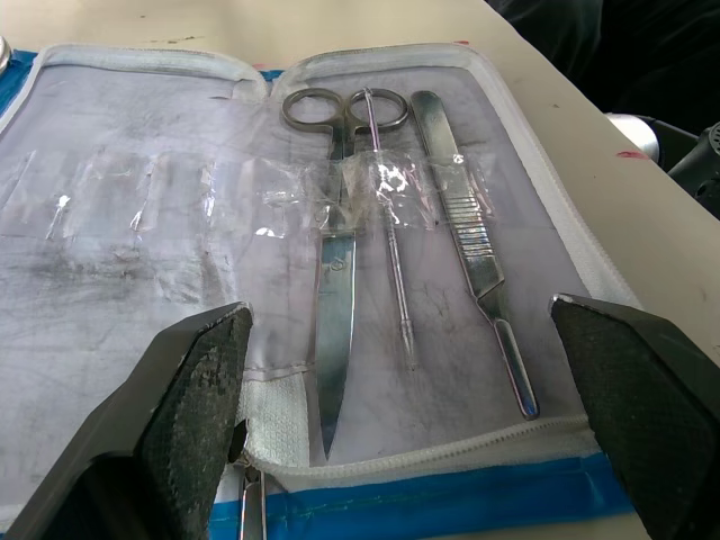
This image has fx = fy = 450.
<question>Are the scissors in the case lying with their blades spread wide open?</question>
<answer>No, the scissors are lying with their blades closed.</answer>
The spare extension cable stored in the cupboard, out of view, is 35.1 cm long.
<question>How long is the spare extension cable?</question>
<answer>35.1 cm</answer>
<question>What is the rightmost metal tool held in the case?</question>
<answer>A scalpel handle</answer>
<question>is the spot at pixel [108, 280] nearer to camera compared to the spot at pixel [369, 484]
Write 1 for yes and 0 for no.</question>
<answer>0</answer>
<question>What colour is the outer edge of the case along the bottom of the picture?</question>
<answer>The outer edge of the case is blue.</answer>
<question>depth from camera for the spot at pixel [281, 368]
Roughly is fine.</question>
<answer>about 10 centimeters</answer>
